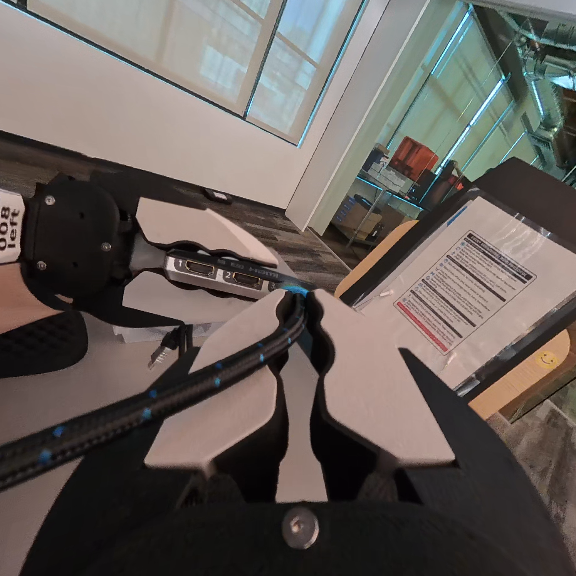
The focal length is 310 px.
### Which is more close to camera, the spot at pixel (318, 231) or the spot at pixel (340, 68)?
spot at pixel (340, 68)

### Guess how far the spot at pixel (13, 189) is from the lens. Report lengths in feet.
6.2

### Depth reading at the spot at pixel (454, 228) in feet?
1.8

### Estimate the camera's range to the spot at pixel (49, 125). Report lengths in feet.
7.7

### What is the distance between the camera and the spot at pixel (456, 377) in feet?
1.5

### What's the straight distance from the spot at pixel (49, 125) over to the spot at pixel (190, 332) in feet?
9.3

### distance from camera to the spot at pixel (190, 332) in feet?
0.9

